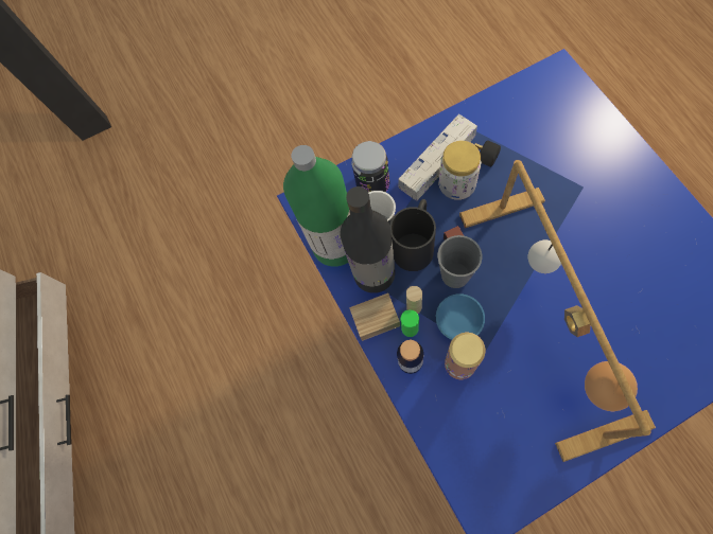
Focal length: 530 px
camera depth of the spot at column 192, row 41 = 223.2 cm
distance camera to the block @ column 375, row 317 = 90.3 cm
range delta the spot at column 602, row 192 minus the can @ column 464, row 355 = 20.8 cm
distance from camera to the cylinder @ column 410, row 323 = 85.2 cm
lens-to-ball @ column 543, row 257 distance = 81.4 cm
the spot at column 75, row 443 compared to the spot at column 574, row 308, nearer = the spot at column 574, row 308
